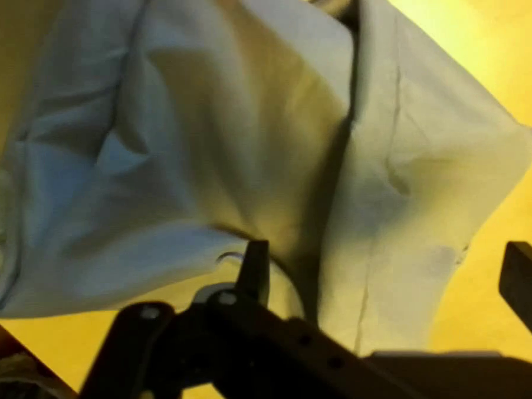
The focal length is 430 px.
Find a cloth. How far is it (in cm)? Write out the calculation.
Position in the image: (229, 122)
Opposite edges: (7, 140), (509, 189)
Size in the image = √((509 − 7)² + (189 − 140)²) = 504 px
Real size ≈ 24.4 cm
Distance from the camera = focal length × real size / size in the image = 430 × 24.4 / 504 = 20.8 cm
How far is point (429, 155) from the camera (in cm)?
20.7
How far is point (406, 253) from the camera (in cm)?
23.1
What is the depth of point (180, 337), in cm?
10.9
